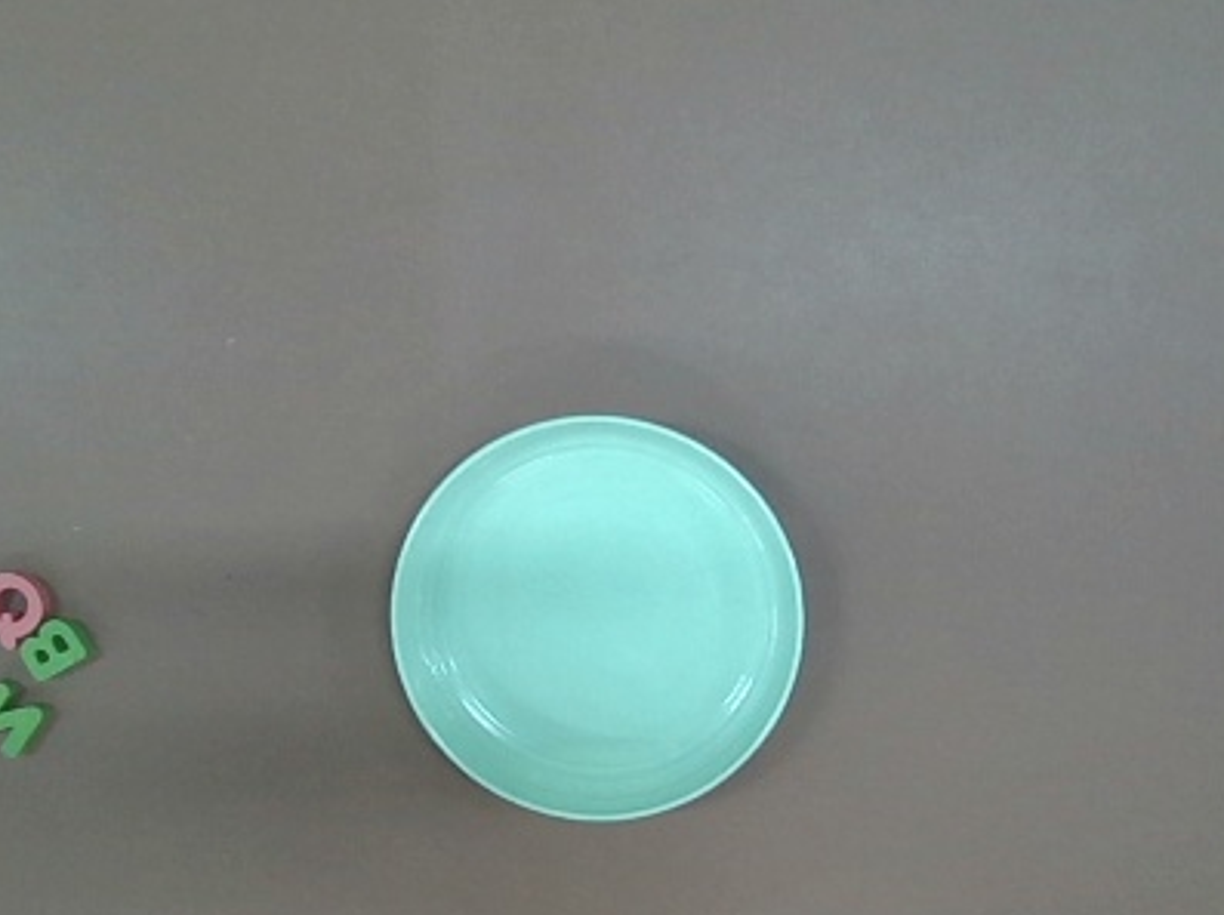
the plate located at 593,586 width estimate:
20 centimetres
